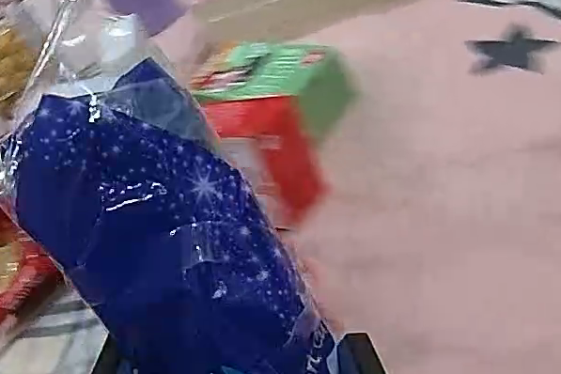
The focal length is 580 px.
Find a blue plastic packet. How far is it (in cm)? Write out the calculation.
Location: (119, 180)
Endpoints: (96, 312), (266, 218)
Size in the image = √((266 - 96)² + (312 - 218)²) = 194 px
Actual size ≈ 3.6 cm
Distance from the camera = focal length × actual size / size in the image = 580 × 3.6 / 194 = 10.8 cm
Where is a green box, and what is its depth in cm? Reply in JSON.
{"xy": [307, 74], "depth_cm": 27.2}
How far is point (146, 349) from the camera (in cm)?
10.1
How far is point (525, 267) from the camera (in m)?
0.17
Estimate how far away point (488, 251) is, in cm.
18.1
